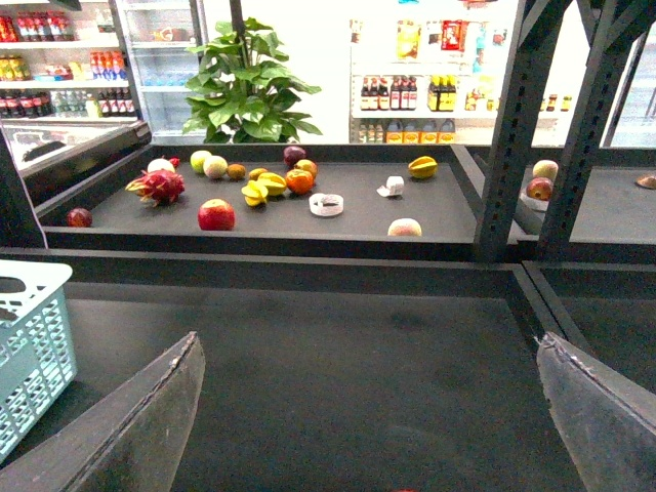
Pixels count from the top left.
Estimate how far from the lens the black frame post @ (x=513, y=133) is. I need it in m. 0.683 m
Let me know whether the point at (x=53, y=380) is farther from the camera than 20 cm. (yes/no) Yes
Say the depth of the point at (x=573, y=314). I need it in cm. 74.0 cm
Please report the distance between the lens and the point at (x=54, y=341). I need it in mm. 575 mm
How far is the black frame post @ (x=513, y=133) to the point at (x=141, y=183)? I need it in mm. 1021 mm
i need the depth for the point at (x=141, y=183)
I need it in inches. 47.9 in
